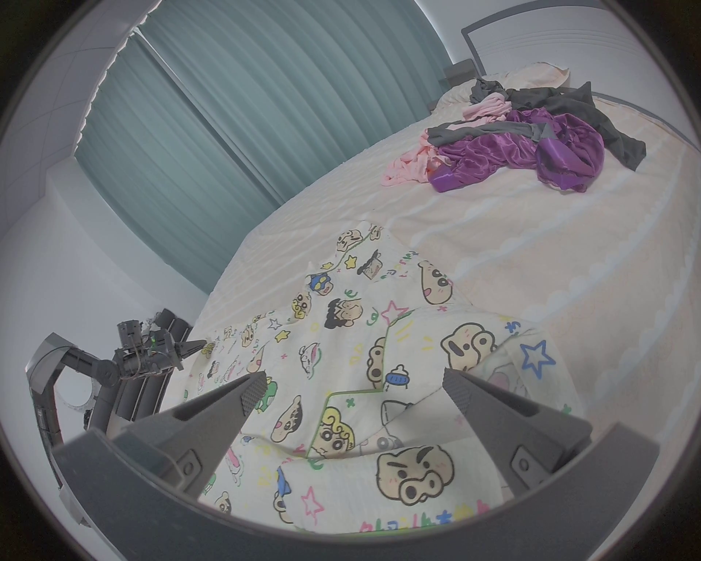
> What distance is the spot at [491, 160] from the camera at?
23.5 cm
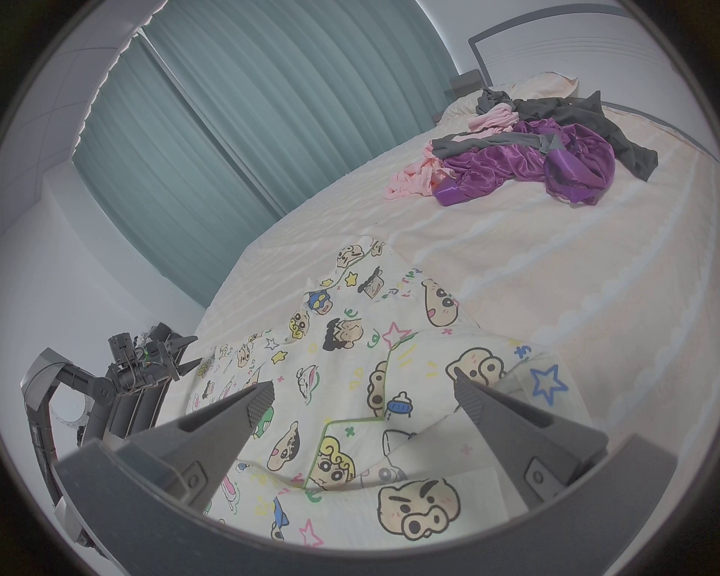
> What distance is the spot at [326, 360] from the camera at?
19.7 cm
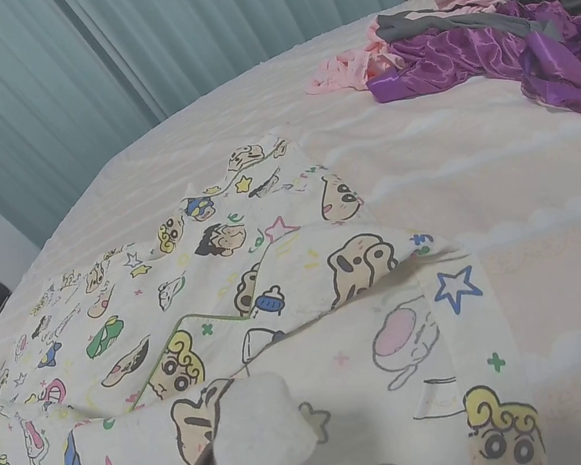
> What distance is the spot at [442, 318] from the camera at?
13.3 cm
